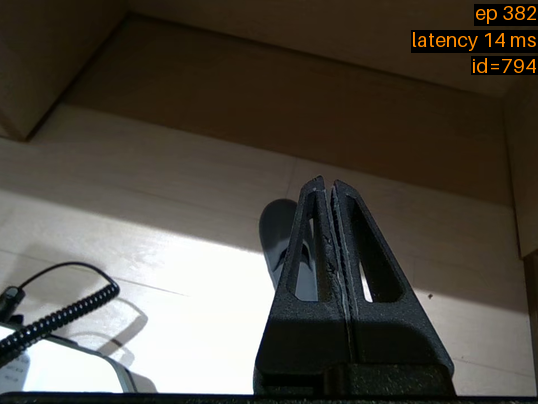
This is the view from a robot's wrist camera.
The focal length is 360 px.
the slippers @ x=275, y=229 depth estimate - 75.3 cm
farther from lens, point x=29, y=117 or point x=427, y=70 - Point x=427, y=70
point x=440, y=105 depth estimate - 100.0 cm
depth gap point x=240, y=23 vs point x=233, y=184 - 20.7 cm
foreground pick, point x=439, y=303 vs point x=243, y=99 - Point x=439, y=303
